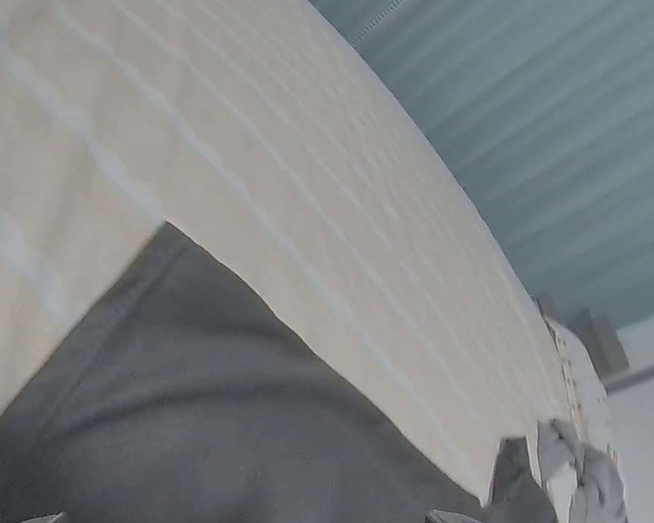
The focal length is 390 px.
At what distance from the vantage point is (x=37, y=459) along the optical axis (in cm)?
8.8

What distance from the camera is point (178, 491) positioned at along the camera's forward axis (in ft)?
0.39

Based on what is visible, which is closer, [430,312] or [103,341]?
[103,341]

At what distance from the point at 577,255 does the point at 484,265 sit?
3.380 ft

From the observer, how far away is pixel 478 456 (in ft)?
1.22

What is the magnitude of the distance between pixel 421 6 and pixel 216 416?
4.909 ft

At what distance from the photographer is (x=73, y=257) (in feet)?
0.47

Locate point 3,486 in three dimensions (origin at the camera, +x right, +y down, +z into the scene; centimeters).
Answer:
(-9.5, 6.5, 7.6)

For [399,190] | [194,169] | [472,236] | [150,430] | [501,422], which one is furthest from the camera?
[472,236]

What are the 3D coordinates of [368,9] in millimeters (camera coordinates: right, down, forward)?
(174, -881, 1279)

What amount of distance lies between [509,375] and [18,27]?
0.74 meters

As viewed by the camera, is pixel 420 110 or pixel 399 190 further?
pixel 420 110

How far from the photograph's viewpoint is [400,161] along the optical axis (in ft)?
2.32

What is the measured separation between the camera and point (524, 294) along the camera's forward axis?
124.3cm

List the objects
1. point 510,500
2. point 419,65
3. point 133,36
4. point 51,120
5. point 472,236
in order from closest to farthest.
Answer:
point 51,120
point 133,36
point 510,500
point 472,236
point 419,65

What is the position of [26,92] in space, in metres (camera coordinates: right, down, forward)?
(-0.153, -0.099, 0.163)

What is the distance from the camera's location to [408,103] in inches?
55.95

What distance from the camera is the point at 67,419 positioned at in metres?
0.10

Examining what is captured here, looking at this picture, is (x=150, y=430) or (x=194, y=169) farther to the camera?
(x=194, y=169)

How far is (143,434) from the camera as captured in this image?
0.12 metres

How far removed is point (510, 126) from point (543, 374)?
91.6 cm

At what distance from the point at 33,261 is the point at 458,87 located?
4.939 ft

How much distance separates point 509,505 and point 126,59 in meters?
0.54
